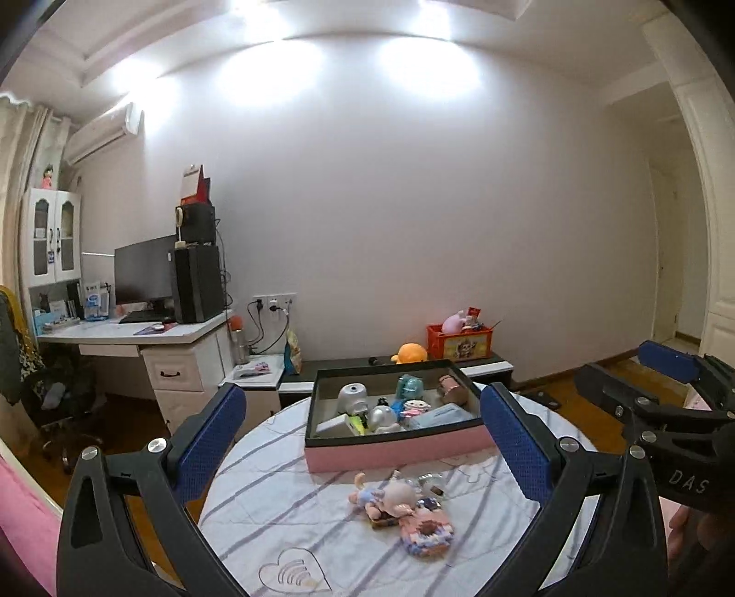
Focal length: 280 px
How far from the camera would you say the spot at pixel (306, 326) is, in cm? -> Around 156.9cm.
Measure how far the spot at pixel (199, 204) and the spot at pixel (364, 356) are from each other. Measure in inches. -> Best guess: 48.1in.
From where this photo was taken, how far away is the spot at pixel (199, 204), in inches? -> About 46.1in from the camera.
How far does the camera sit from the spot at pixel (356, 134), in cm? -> Somewhere near 142.3cm.
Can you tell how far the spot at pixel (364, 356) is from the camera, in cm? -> The depth is 161.8cm.
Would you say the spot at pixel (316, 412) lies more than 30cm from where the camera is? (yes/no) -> yes
